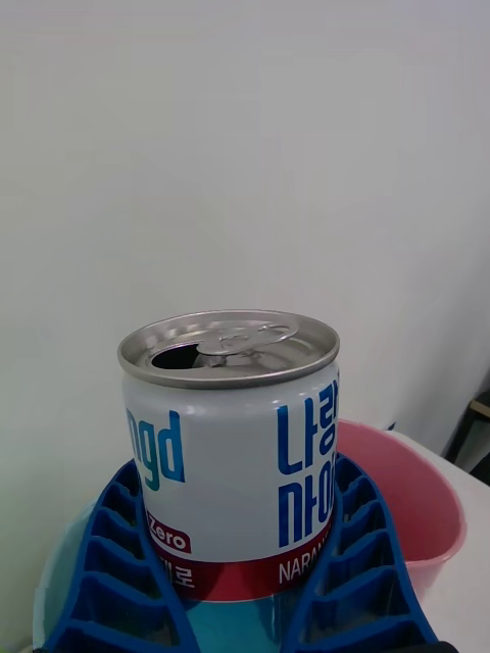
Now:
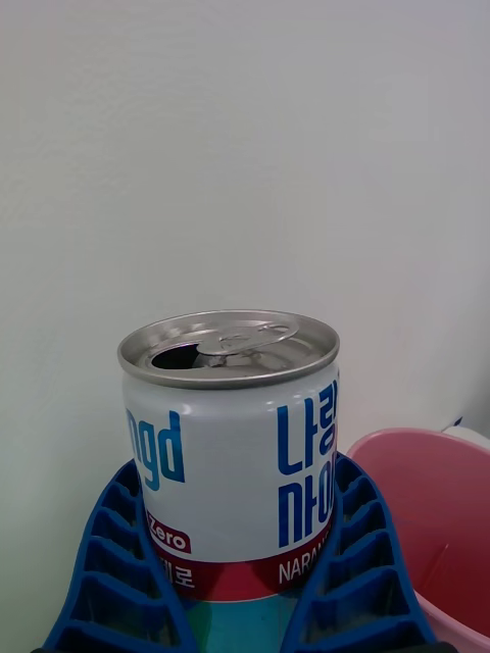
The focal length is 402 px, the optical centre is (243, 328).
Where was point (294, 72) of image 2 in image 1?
[234, 141]
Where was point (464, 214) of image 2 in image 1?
[382, 247]
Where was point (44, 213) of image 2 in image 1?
[43, 240]
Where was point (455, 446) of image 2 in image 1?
[365, 433]
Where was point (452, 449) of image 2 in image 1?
[363, 436]
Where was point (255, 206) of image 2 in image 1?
[204, 238]
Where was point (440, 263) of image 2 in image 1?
[363, 286]
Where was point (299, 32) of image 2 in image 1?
[237, 114]
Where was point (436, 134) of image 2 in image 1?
[352, 185]
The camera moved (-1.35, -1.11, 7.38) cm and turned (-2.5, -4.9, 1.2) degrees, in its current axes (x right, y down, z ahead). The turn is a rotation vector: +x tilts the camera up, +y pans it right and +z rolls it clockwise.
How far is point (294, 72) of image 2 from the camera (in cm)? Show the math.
Same point in image 1: (234, 141)
Lens distortion: small
Corrected for the turn = (234, 141) rotated by (2.5, 4.9, -1.2) degrees = (264, 119)
Disparity in y = 119 - 72 = 47 px
Pixels from centre = 119 - 328 = -209 px
Depth = (focal length * move down - pixels from centre * move ahead) / disparity = (402 * (-1.11) - (-209) * 7.38) / 47 = (-446.22 - (-1542.42)) / 47 = 1096.2 / 47 = 23.3 cm
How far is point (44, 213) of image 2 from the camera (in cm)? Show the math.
Same point in image 1: (43, 240)
Lens distortion: small
Corrected for the turn = (43, 240) rotated by (2.5, 4.9, -1.2) degrees = (81, 229)
Disparity in x = 81 - 44 = 37 px
Pixels from centre = 81 - 243 = -162 px
Depth = (focal length * move right - pixels from centre * move ahead) / disparity = (402 * (-1.35) - (-162) * 7.38) / 37 = (-542.7 - (-1195.56)) / 37 = 652.86 / 37 = 17.6 cm
